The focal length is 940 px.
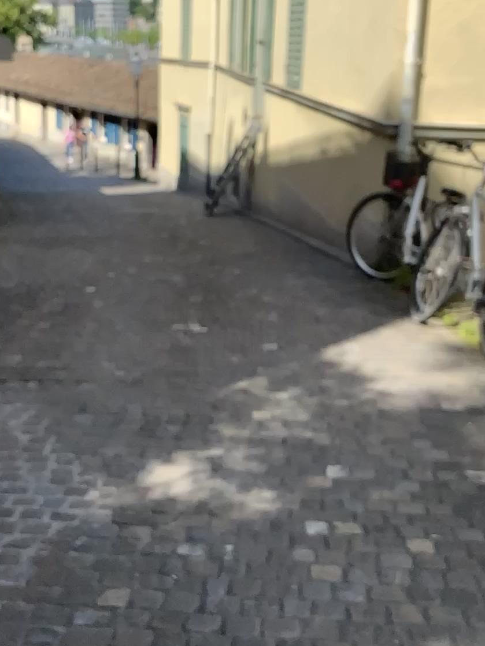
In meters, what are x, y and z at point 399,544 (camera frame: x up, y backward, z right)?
(-0.71, -3.04, 0.50)

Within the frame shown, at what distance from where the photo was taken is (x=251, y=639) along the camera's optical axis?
8.18 ft

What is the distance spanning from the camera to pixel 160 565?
2.88 m

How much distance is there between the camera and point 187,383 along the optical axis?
475 cm

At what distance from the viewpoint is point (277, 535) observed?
310cm

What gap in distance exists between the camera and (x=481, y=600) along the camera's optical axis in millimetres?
2702

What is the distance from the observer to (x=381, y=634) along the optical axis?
2.52 meters

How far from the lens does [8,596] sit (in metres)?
2.69

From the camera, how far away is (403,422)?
4186 millimetres

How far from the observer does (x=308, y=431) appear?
4.09 metres
